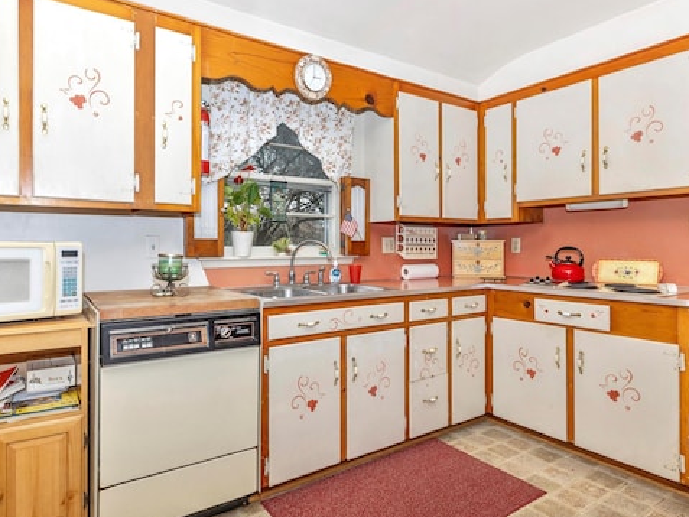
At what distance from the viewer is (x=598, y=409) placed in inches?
99.7

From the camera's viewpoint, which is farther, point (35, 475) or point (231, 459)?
point (231, 459)

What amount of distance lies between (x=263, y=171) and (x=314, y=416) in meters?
1.51

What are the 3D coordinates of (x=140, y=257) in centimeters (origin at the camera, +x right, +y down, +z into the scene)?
(-106, 0, 233)

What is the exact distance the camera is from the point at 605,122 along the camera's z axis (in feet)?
9.13

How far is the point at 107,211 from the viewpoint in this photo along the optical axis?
6.93 feet

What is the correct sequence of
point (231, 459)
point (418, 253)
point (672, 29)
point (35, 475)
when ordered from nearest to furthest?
point (35, 475)
point (231, 459)
point (672, 29)
point (418, 253)

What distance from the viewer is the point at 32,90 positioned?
5.79ft

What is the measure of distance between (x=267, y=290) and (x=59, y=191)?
1260 millimetres

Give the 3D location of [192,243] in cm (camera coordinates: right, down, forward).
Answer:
(-82, -8, 244)

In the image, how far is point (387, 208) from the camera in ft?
10.2

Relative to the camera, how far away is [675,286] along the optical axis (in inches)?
103

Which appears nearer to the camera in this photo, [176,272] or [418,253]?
[176,272]

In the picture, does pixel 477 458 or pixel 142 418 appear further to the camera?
pixel 477 458

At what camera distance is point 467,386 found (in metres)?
2.99

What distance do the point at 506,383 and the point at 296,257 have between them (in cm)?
157

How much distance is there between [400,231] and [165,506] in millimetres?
2309

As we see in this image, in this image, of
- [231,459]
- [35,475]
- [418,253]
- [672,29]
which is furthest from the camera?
[418,253]

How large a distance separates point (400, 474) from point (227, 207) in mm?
1761

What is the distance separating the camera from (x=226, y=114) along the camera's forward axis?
2580 mm

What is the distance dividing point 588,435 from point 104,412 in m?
2.45

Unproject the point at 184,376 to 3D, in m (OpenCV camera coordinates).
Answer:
(-0.68, 0.50, 1.89)

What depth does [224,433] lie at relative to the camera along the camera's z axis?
2000mm
